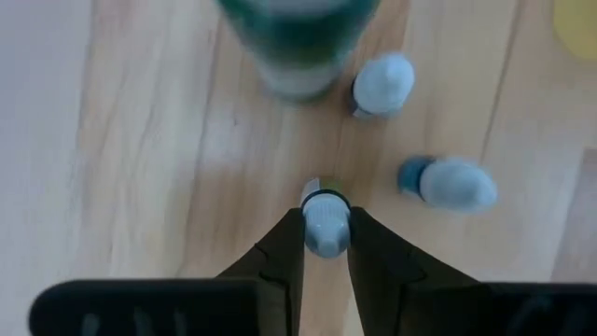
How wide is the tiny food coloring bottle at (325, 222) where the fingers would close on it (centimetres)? 1.4 centimetres
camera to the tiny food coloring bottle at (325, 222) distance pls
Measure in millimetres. 93 millimetres
